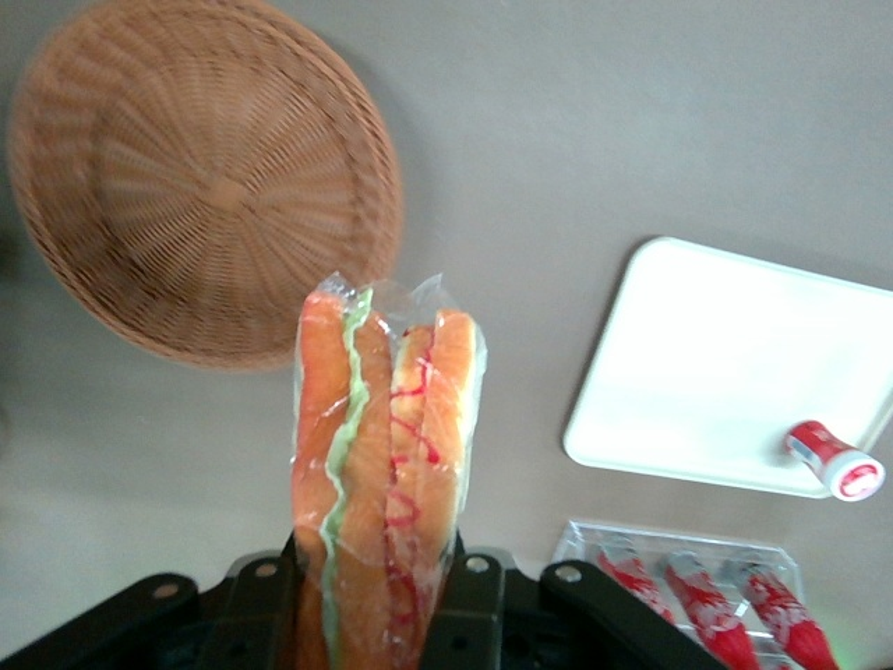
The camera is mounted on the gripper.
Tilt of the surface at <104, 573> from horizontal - 0°
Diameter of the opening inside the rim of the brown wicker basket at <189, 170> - 0.275 m
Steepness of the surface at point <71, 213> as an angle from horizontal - 56°
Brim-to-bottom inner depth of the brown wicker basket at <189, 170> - 0.042 m
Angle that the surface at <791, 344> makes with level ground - 1°
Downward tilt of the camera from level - 67°
